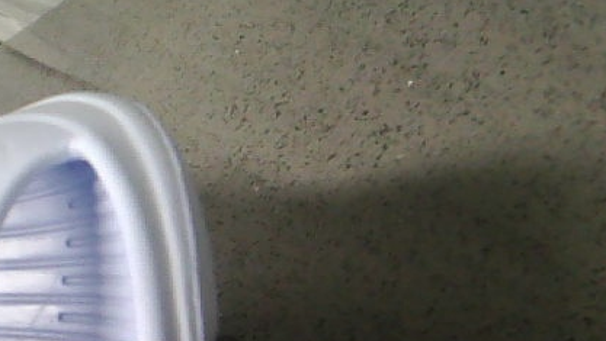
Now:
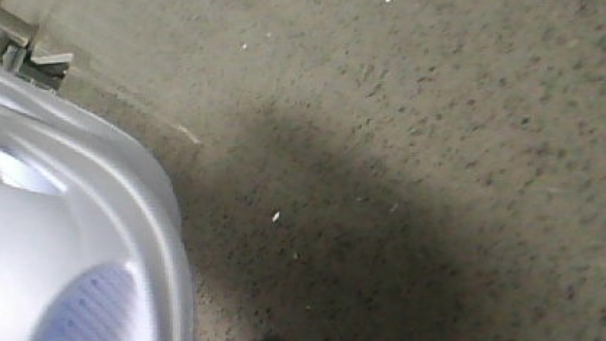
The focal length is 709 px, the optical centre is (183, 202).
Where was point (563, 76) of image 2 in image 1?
[383, 73]
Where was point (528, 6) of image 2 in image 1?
[346, 30]
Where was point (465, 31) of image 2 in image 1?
[303, 60]
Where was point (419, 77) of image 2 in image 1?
[274, 104]
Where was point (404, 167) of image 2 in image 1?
[277, 175]
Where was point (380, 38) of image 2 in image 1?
[236, 83]
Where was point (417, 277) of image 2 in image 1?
[306, 257]
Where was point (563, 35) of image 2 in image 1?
[376, 44]
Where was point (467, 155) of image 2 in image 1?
[325, 151]
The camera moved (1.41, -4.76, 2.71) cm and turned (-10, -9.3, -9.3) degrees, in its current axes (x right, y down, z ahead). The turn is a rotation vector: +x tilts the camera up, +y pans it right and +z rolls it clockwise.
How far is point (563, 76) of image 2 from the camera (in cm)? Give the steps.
In image 1: (383, 73)
Lens distortion: small
Without the rotation = (383, 73) rotated by (10, 9.3, 9.3) degrees = (559, -25)
Parallax in y = -25 − 76 = -101 px
Pixels from centre = -25 − 202 = -227 px
Depth = (focal length × move down − pixels from centre × move ahead) ÷ parallax = (709 × (-4.76) − (-227) × 2.71) ÷ (-101) = (-3374.84 − (-615.17)) ÷ (-101) = -2759.67 ÷ (-101) = 27.3 cm
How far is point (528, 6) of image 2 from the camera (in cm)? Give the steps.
In image 1: (346, 30)
Lens distortion: small
Without the rotation = (346, 30) rotated by (10, 9.3, 9.3) degrees = (527, -80)
Parallax in y = -80 − 6 = -86 px
Pixels from centre = -80 − 202 = -282 px
Depth = (focal length × move down − pixels from centre × move ahead) ÷ parallax = (709 × (-4.76) − (-282) × 2.71) ÷ (-86) = (-3374.84 − (-764.22)) ÷ (-86) = -2610.62 ÷ (-86) = 30.4 cm
